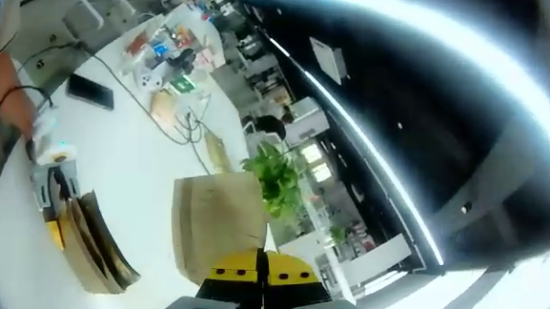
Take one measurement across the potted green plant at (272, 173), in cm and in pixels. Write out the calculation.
True span ≈ 33.3 cm
Opposite edges: (258, 148), (295, 213)
Span in pixels = √((295 − 258)² + (213 − 148)²) = 75 px
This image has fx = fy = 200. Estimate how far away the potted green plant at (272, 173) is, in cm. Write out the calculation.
Depth = focal length × true span ÷ span in pixels = 200 × 33.3 ÷ 75 = 88.8 cm
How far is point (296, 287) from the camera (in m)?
0.07
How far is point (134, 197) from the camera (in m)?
0.40
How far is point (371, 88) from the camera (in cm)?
314.5
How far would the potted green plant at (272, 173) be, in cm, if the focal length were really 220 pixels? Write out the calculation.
Depth = focal length × true span ÷ span in pixels = 220 × 33.3 ÷ 75 = 97.7 cm
